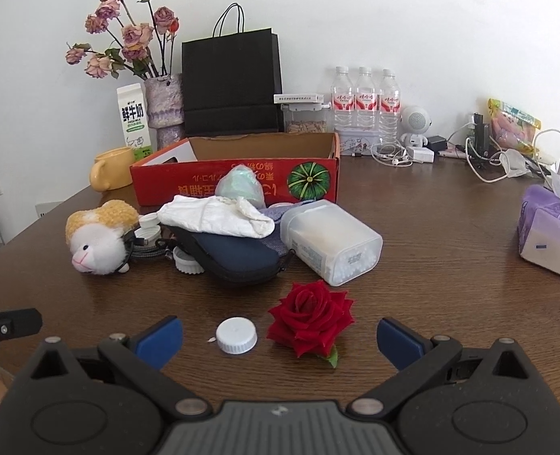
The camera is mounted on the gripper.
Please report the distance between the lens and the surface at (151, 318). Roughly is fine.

232 mm

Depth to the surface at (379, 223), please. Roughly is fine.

369 mm

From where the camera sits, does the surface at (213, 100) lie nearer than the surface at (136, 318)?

no

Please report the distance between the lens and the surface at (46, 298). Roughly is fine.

253 mm

